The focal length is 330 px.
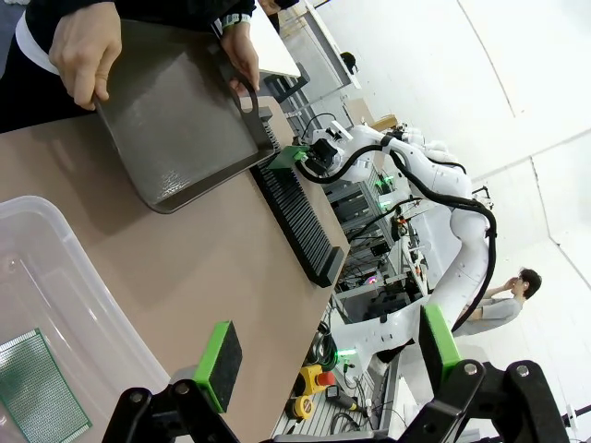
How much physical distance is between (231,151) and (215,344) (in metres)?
0.50

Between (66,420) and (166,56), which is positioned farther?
(166,56)

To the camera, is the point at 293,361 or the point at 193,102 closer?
the point at 193,102

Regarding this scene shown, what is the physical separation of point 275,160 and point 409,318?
0.63 meters

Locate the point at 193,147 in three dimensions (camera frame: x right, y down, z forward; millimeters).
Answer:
(-159, -123, 497)

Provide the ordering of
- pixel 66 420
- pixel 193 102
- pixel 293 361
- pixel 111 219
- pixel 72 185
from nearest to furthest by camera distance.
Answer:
pixel 66 420, pixel 72 185, pixel 111 219, pixel 193 102, pixel 293 361

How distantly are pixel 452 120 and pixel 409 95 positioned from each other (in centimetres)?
62.1

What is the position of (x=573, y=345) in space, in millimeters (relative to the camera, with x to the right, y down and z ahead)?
(2728, 1169, 2304)

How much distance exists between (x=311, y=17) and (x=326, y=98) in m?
1.10

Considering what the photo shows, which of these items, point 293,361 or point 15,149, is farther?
point 293,361

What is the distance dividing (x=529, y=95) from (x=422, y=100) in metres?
1.43

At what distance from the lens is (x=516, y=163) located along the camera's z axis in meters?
3.60

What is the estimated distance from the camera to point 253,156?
63.6 centimetres

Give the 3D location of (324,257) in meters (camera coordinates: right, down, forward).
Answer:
(0.079, 0.085, 0.897)

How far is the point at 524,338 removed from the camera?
2834 millimetres

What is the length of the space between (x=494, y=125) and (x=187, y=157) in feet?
13.72

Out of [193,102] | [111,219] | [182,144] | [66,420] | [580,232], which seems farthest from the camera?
[580,232]

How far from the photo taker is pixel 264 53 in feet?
3.89

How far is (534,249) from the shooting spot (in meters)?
3.88

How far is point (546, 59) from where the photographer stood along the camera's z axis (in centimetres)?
290.8

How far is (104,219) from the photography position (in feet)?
1.30

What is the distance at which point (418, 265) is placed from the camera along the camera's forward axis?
8.701ft

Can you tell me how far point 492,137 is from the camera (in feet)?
11.77
